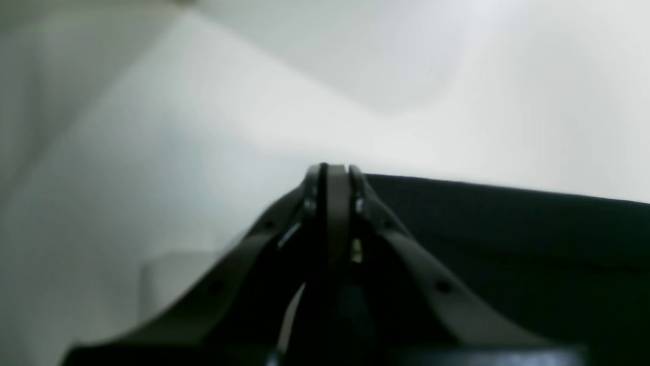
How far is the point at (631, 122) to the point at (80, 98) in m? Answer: About 0.36 metres.
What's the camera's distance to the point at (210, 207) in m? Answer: About 0.17 metres.
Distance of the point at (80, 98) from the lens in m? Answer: About 0.18 metres.
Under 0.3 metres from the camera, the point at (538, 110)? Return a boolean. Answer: True
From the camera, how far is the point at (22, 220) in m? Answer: About 0.17 metres.
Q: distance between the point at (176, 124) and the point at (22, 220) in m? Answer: About 0.11 metres.
